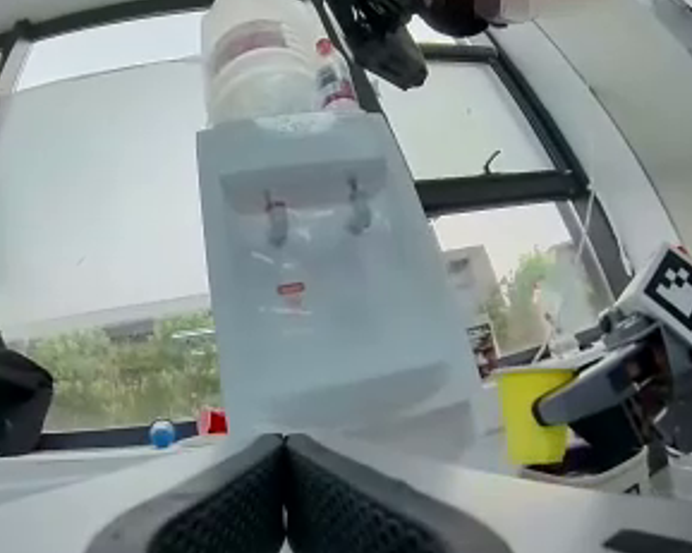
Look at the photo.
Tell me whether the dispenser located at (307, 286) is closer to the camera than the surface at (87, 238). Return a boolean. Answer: true
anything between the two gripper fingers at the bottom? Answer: nothing, they look closed and empty
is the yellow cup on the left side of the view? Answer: No, it's on the right side.
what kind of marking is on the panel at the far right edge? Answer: black and white checkered squares
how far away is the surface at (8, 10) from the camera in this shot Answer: 1.1 meters
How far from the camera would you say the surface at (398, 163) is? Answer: 0.5 meters
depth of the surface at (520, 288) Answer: 1.3 meters
